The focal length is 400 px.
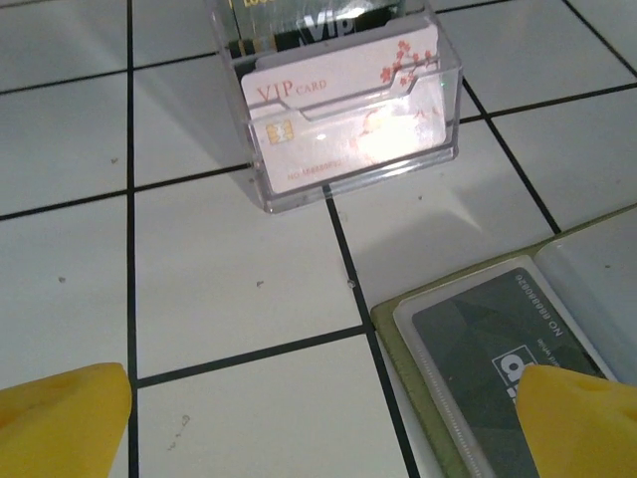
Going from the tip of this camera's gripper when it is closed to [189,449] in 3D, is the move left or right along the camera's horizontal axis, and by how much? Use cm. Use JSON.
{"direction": "left", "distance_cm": 4.9}

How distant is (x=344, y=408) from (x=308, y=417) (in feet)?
0.05

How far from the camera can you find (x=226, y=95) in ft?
0.78

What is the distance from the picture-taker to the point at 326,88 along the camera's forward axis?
6.95 inches

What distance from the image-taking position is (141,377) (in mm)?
160

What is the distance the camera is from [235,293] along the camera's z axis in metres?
0.18

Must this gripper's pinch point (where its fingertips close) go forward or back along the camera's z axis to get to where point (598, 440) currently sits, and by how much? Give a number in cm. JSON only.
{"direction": "back", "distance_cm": 2.5}

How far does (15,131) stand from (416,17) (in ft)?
0.77

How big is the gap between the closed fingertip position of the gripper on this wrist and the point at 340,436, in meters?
0.07

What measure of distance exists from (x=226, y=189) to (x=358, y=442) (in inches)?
5.22

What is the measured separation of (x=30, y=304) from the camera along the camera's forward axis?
0.18 metres

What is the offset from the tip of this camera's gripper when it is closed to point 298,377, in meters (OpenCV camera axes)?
(-0.009, 0.021, 0.064)

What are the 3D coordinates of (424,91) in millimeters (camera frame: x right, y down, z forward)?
(52, -72, 188)

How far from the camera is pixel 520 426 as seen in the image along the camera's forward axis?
136 millimetres

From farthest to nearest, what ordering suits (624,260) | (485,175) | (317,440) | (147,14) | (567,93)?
(147,14)
(567,93)
(485,175)
(624,260)
(317,440)

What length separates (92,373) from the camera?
0.08 meters

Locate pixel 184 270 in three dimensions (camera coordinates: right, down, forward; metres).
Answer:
(-0.061, 0.014, 0.183)

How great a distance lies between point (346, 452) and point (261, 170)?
12.4cm

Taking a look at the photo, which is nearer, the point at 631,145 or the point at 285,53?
the point at 285,53

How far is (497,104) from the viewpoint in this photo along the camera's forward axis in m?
0.23

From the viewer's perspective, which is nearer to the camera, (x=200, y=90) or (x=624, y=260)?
(x=624, y=260)

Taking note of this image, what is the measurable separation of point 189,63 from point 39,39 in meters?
0.12

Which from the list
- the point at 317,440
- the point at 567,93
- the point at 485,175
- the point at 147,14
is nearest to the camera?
the point at 317,440

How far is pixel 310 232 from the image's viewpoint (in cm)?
19.0

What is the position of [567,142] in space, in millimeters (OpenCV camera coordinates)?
(135, -53, 210)

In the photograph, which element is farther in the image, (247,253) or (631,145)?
(631,145)

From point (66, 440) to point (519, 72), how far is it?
27.5cm
